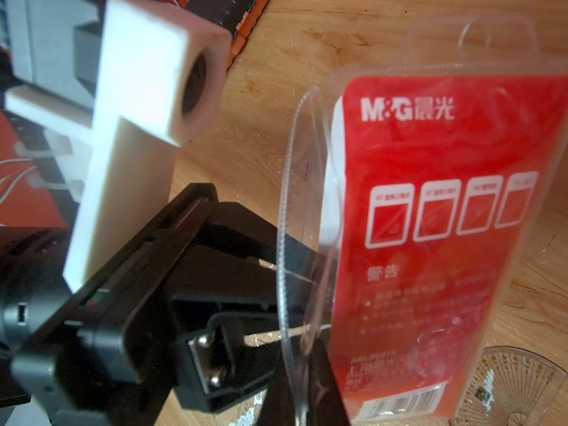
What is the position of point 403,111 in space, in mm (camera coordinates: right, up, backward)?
(34, 27, -75)

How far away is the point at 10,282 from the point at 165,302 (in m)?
0.073

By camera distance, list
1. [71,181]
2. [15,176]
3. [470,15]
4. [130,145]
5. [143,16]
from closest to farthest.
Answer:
[143,16], [130,145], [71,181], [470,15], [15,176]

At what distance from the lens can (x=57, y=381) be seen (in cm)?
8.7

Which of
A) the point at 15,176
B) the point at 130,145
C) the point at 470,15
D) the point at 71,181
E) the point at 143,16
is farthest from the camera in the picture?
the point at 15,176

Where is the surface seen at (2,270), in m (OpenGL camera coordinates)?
(-0.119, -0.023, -0.128)

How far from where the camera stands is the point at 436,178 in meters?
0.081

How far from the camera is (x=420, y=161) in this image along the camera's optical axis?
3.09 inches

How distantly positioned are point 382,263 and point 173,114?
0.077m

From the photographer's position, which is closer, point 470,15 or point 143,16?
point 143,16

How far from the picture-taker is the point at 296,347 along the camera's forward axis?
8.4 cm

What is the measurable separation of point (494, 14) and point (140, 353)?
422mm

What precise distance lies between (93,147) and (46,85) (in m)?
0.022

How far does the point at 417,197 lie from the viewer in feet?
0.271

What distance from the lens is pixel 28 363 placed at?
8.7 centimetres

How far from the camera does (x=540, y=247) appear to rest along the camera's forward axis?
8.73 inches

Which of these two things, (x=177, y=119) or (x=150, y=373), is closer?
(x=177, y=119)

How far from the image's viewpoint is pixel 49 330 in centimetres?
9.3

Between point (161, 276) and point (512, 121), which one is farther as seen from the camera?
point (161, 276)

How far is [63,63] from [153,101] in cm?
2.9

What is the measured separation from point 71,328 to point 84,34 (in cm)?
8.3

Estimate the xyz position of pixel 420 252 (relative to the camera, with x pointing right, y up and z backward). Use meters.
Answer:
(0.045, -0.012, -0.090)

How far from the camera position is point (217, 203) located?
130mm
